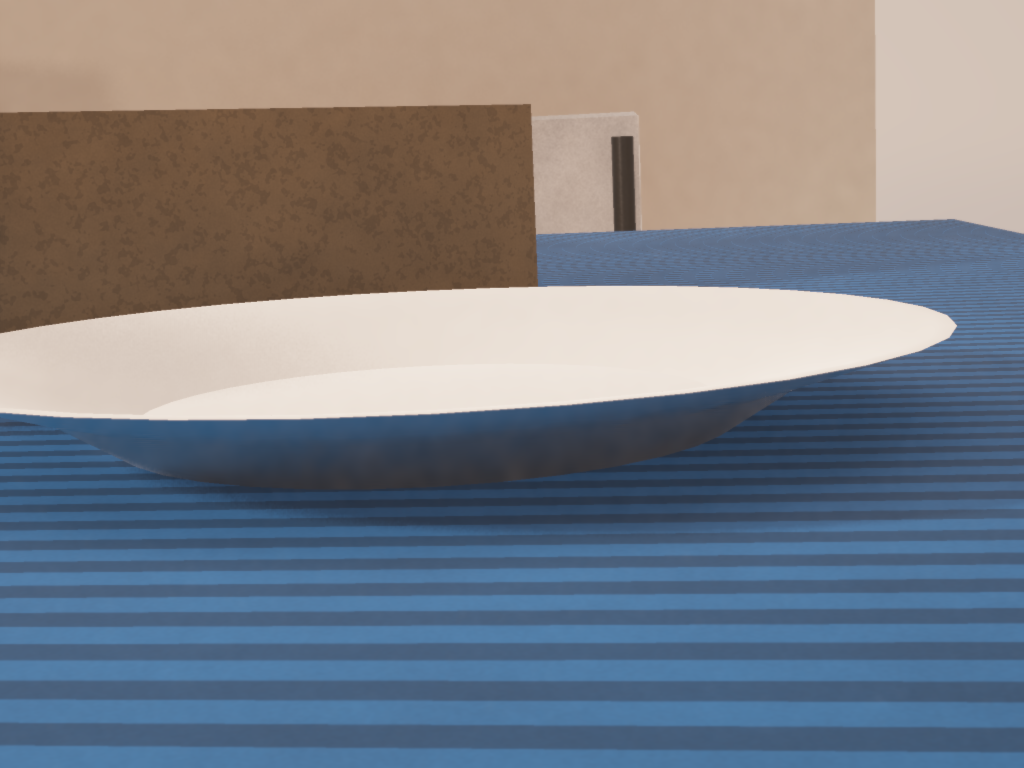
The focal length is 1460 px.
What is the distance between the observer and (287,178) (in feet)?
1.693

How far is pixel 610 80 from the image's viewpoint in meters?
4.968

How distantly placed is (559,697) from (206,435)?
3.54 inches

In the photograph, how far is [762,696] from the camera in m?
0.137

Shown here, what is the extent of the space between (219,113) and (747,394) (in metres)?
0.328

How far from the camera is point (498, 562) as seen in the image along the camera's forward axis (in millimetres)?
188

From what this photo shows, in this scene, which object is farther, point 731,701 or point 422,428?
point 422,428

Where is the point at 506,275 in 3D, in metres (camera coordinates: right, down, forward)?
(-0.002, -0.042, 0.566)

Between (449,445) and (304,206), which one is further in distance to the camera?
(304,206)

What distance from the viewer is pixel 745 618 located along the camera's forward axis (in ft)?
0.528

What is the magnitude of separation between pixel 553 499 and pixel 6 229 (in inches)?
12.06

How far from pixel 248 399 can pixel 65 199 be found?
20.0cm

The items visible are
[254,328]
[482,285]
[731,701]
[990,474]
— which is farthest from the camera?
[482,285]

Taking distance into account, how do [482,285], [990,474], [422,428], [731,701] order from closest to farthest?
[731,701] < [422,428] < [990,474] < [482,285]

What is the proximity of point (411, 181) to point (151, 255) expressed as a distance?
102 mm

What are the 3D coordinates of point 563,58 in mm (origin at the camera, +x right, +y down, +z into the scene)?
(171, -1083, 4845)

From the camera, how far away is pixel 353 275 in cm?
53.3

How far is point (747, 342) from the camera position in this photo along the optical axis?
321 mm

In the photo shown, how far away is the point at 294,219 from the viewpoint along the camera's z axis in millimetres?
519

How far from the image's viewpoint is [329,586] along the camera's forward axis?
18.0 cm

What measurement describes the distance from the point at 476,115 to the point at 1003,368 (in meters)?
0.269

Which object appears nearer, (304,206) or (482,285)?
(304,206)

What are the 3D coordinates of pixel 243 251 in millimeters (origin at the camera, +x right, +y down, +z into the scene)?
(-94, -46, 510)
